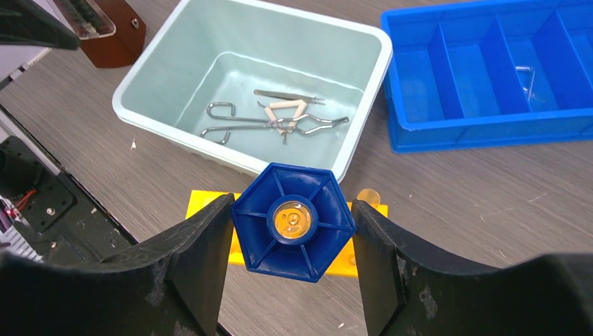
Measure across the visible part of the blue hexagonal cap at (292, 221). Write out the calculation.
Physical span: about 4.9 cm
Edge pixels: (286, 277), (300, 166)
Apparent span = sqrt((300 - 286)^2 + (277 - 166)^2) = 112 px
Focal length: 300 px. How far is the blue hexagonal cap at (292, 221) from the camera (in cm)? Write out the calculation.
Depth = focal length * physical span / apparent span = 300 * 4.9 / 112 = 13.1 cm
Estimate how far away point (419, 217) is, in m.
0.412
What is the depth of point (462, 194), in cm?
41.6
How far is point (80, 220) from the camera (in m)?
0.463
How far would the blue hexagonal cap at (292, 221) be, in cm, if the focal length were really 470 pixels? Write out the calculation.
Depth = focal length * physical span / apparent span = 470 * 4.9 / 112 = 20.6 cm
